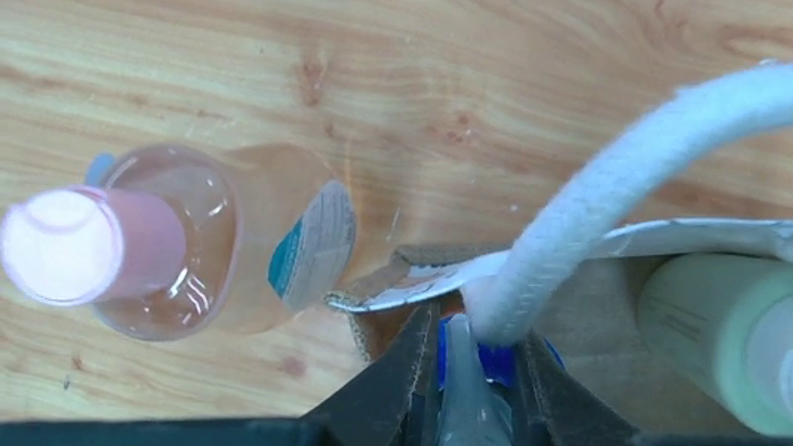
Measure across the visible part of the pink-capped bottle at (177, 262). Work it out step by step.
Actual size ≈ 6.0 cm
Endpoints: (177, 145), (177, 337)
Apparent size = 337 - 145 = 192 px
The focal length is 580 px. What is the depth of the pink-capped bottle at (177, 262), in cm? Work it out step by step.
Distance = focal length · actual size / apparent size = 580 · 6.0 / 192 = 18.1 cm
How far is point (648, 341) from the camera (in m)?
0.321
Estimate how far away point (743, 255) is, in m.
0.262
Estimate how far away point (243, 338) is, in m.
0.343
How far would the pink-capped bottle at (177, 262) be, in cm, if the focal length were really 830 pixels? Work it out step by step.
Distance = focal length · actual size / apparent size = 830 · 6.0 / 192 = 25.9 cm
